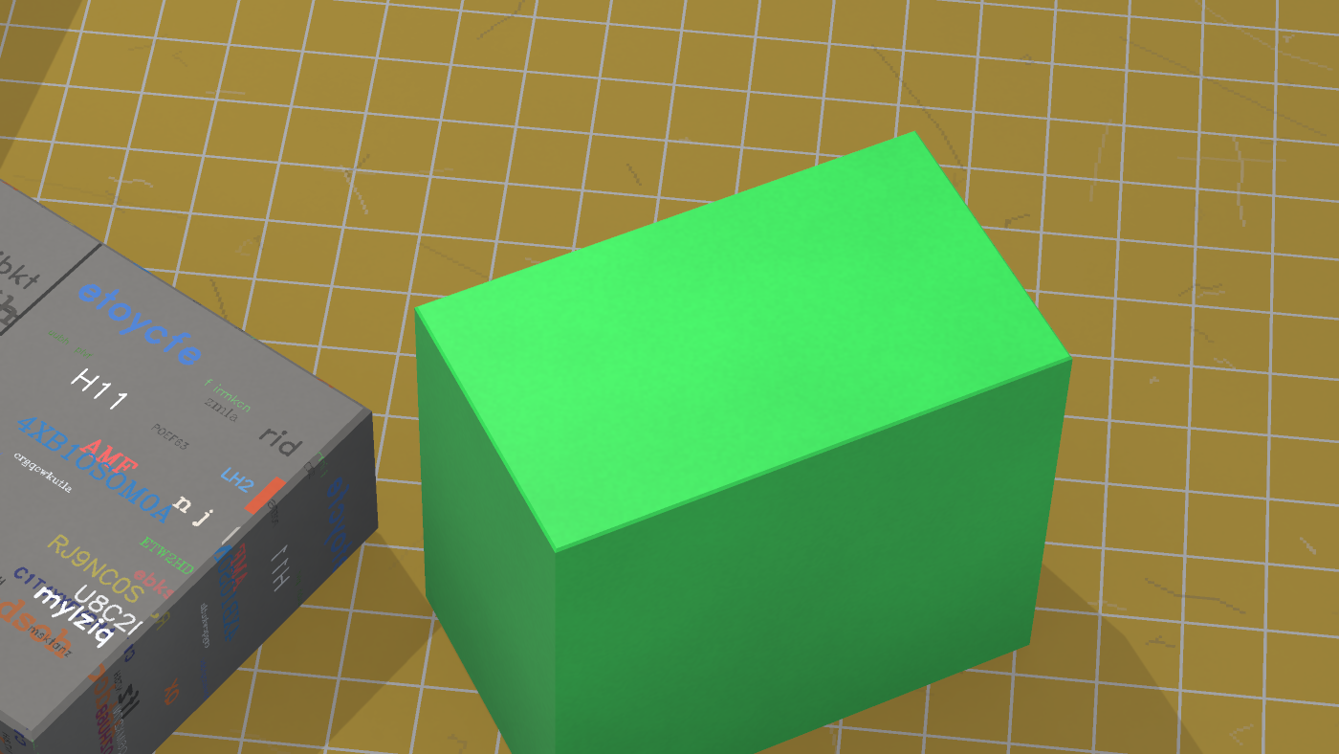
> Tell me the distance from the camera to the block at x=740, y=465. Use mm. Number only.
511
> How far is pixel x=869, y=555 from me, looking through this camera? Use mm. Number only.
535
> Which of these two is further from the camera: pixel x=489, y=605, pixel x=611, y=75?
pixel x=611, y=75
